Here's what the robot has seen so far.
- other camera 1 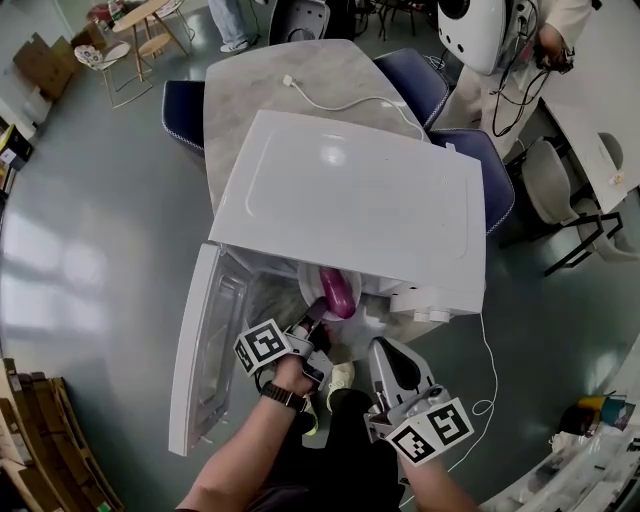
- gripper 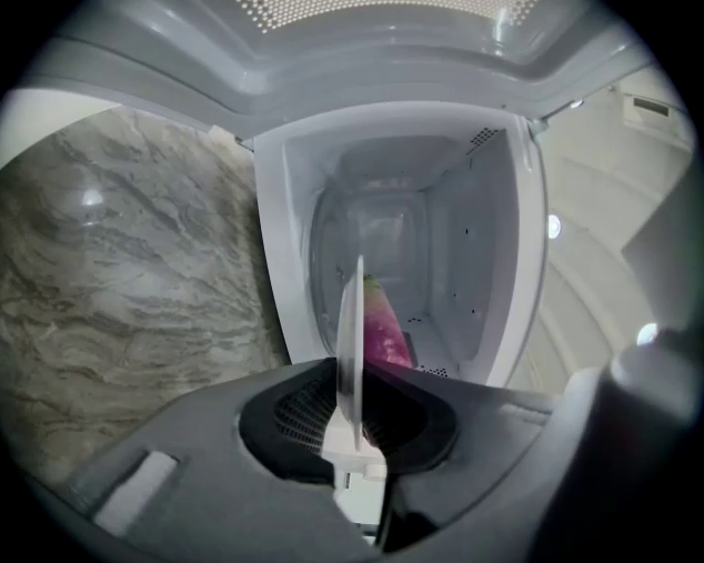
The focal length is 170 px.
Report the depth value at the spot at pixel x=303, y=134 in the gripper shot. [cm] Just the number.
9.6

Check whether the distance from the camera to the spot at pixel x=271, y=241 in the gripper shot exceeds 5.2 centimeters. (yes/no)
yes

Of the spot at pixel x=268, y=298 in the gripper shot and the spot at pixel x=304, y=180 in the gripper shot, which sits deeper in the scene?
spot at pixel x=268, y=298 in the gripper shot

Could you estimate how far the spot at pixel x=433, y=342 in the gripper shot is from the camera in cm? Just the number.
27.5

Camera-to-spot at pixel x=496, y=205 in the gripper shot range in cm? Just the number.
11.6

